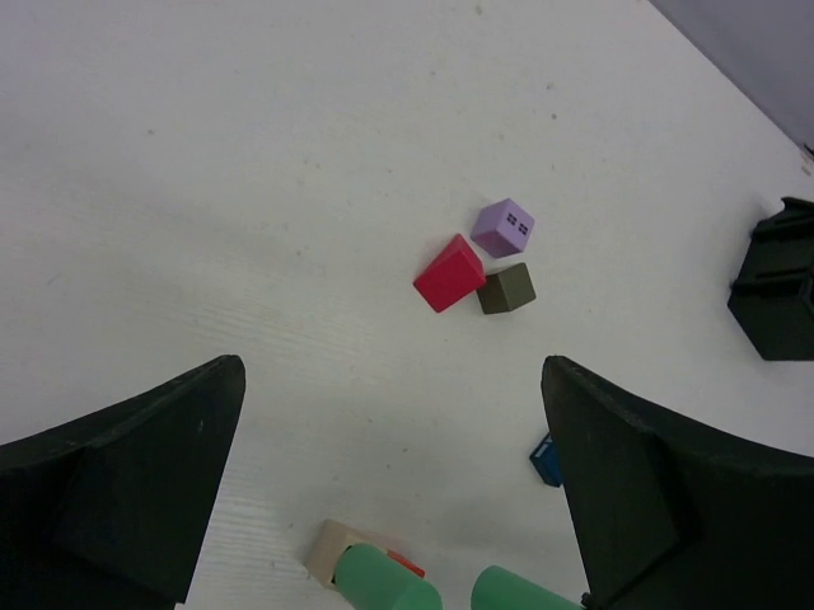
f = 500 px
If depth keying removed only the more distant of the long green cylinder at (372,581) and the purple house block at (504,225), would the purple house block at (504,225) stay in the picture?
no
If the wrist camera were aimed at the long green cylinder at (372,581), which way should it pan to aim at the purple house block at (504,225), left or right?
right
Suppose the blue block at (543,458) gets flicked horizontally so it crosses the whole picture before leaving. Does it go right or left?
left
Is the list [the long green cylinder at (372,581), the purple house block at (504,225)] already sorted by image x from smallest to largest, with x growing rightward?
yes
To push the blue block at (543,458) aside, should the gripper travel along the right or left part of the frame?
right
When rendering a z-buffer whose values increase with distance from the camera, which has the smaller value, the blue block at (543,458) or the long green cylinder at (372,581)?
the long green cylinder
